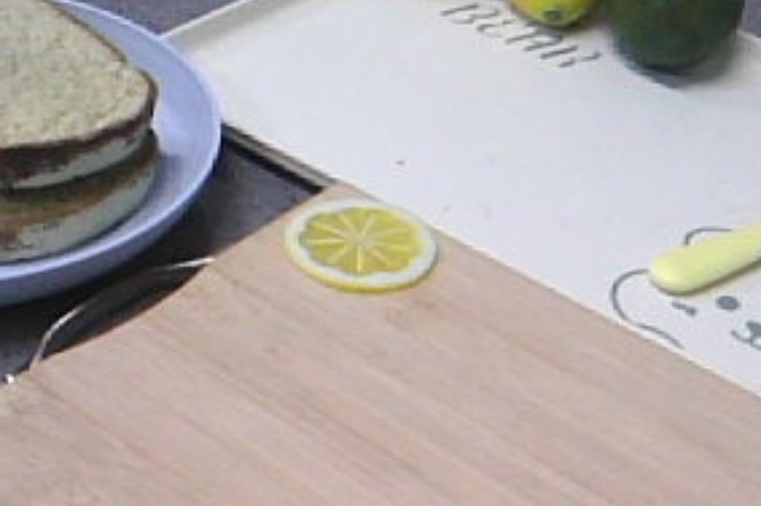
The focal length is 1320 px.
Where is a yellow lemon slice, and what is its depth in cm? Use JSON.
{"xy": [364, 246], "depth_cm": 50.0}
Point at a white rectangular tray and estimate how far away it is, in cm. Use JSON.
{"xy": [568, 160], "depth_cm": 59.8}
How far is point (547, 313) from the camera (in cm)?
48.9
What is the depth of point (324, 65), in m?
0.638
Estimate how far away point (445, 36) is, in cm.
67.3
